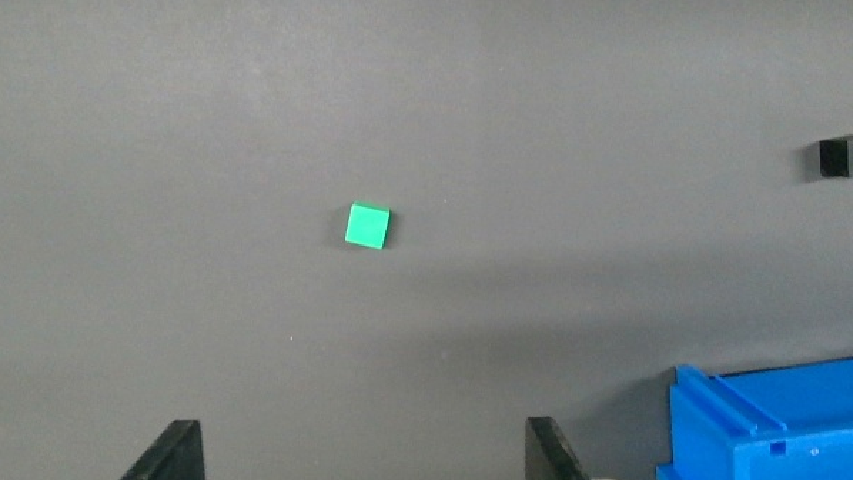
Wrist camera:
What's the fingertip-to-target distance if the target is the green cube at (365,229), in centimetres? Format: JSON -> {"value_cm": 37.6}
